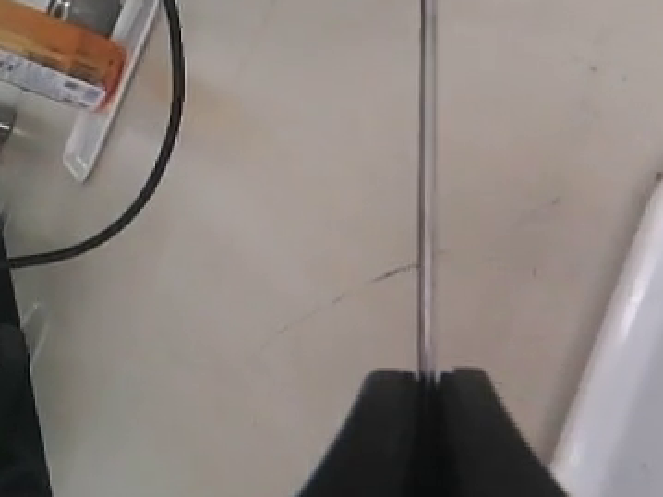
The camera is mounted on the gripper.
Find the distance between the point at [87, 104] and the point at [150, 124]. Measure in cm.
19.4
Need the farther of the point at [150, 124] and the point at [301, 368] from the camera.
point at [150, 124]
Depth reading at the point at [150, 383] in cm?
69.8
How far would I have to move to get from the point at [527, 333] to the point at [301, 368] in a straight line in cm?
18.0
